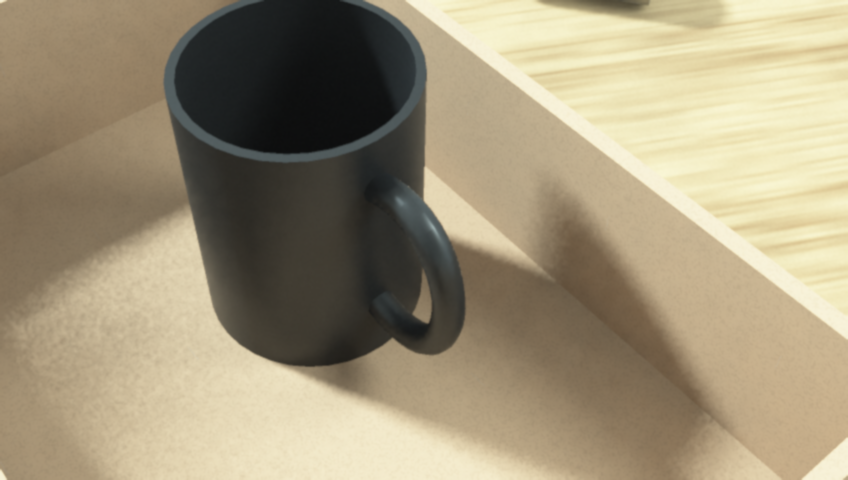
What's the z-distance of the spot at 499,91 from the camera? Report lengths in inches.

13.8 inches.

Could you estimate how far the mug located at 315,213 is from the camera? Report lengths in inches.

11.7 inches.

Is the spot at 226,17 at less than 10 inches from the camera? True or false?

False.

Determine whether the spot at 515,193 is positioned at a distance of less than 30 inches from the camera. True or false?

True.

